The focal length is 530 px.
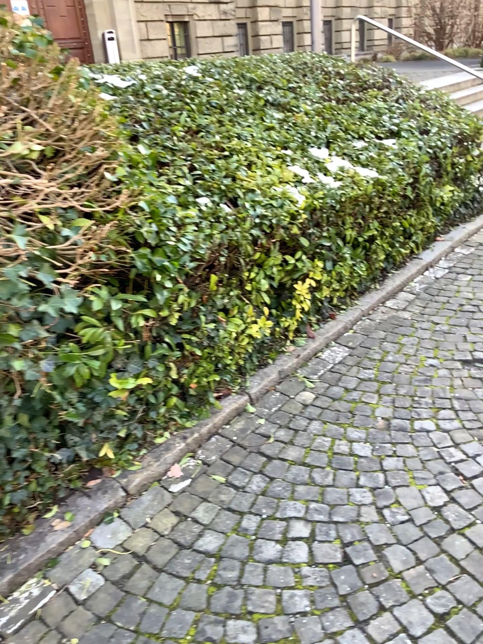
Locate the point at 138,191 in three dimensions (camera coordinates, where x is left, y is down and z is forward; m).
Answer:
(0.42, -0.51, 2.18)

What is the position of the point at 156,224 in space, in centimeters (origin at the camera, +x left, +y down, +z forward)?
(36, -39, 229)

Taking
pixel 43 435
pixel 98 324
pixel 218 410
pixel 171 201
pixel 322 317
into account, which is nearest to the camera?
pixel 43 435

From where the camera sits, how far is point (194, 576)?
1.78 metres

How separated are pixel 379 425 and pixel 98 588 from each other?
134cm

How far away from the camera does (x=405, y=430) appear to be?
2352 mm

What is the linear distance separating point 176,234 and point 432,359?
1.52 m

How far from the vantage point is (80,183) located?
6.91 ft

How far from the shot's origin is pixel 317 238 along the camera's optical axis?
10.4ft

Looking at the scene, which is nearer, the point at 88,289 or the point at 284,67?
the point at 88,289

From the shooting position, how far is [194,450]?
7.62 feet

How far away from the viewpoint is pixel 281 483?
2129mm

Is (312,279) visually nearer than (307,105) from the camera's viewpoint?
Yes

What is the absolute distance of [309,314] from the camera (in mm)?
3164

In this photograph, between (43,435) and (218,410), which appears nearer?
(43,435)

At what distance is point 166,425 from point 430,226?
2.98 metres

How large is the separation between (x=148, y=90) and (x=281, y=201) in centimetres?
109

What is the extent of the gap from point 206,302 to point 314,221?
999 mm

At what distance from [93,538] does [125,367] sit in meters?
0.66

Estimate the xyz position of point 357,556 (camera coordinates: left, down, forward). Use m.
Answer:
(-0.39, 0.81, 1.78)

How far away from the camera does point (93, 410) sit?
6.84ft

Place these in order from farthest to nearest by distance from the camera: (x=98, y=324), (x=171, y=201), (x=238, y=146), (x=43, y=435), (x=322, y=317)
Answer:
(x=322, y=317)
(x=238, y=146)
(x=171, y=201)
(x=98, y=324)
(x=43, y=435)

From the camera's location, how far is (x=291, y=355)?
3002 mm
